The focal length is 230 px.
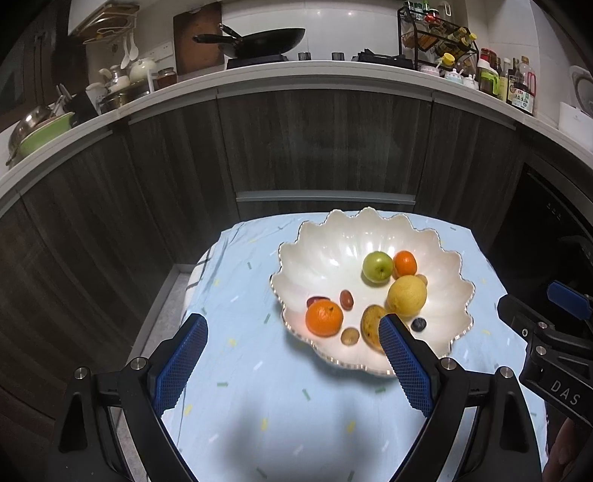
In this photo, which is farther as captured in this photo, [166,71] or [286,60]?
[166,71]

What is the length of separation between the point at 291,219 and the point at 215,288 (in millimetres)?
223

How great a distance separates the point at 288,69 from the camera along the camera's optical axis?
454 mm

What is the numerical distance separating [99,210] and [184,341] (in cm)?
72.3

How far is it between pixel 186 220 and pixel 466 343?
0.898m

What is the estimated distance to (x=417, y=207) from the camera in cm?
69.6

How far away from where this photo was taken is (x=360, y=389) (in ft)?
0.750

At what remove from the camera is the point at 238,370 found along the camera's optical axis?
252mm

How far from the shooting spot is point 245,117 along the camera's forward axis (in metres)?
0.565

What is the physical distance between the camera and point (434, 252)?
33.3 cm

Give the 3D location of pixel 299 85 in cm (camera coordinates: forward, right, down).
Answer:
(49.8, 0.8, -39.9)

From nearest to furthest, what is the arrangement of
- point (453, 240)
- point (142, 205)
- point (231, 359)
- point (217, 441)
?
point (217, 441)
point (231, 359)
point (453, 240)
point (142, 205)

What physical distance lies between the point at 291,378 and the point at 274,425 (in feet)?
0.212

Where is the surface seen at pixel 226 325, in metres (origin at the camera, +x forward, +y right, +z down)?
(0.300, -0.098, 0.118)

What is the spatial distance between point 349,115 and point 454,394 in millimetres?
628

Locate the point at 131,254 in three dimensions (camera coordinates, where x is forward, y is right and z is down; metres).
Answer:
(0.680, -0.592, 0.040)

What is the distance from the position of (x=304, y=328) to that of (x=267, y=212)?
0.544 m

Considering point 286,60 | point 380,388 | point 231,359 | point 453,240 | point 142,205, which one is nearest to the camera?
point 380,388

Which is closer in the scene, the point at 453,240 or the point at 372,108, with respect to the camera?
the point at 453,240

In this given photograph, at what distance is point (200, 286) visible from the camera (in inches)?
13.90

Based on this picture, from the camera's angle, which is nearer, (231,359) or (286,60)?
(231,359)

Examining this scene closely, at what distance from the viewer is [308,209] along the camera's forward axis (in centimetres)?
73.8

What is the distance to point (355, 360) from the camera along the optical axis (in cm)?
24.2
